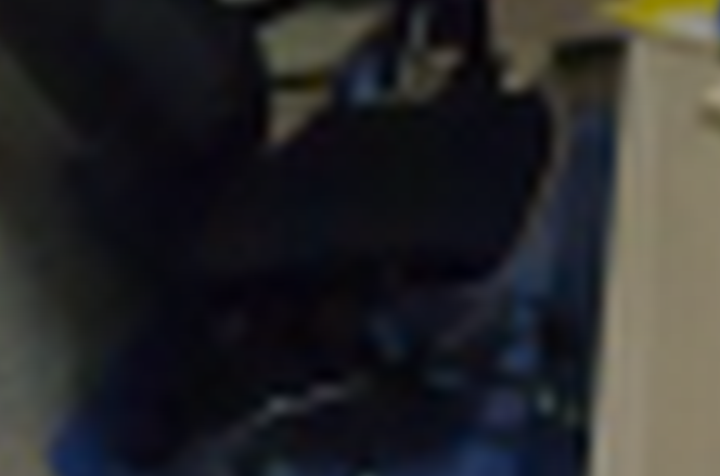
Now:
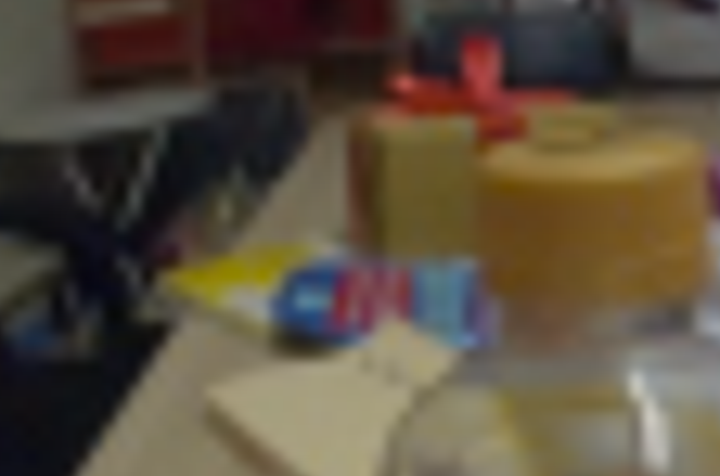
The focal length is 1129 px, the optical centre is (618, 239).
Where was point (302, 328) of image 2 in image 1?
out of view
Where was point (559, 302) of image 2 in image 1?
out of view
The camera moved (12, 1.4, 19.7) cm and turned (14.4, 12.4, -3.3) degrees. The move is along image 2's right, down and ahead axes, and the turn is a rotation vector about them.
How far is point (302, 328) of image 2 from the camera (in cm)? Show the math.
Match in image 1: out of view, so can't triangulate
Estimated depth ~ 73.0 cm
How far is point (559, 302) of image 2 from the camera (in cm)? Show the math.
Match in image 1: out of view, so can't triangulate
Estimated depth ~ 14.7 cm
